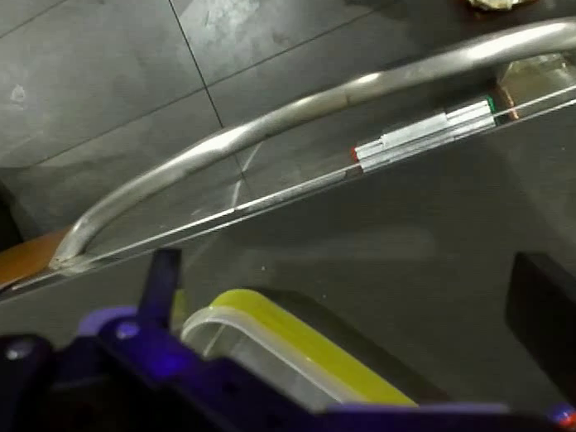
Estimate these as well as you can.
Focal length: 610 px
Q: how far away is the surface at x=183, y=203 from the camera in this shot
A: Relative to the camera, the surface at x=183, y=203 sits at a depth of 21.6 inches.
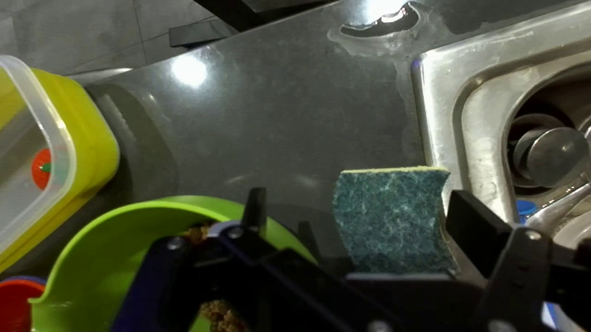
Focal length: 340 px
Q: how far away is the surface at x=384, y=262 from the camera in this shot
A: Relative to the camera, the surface at x=384, y=262 sits at a depth of 8.5 inches.
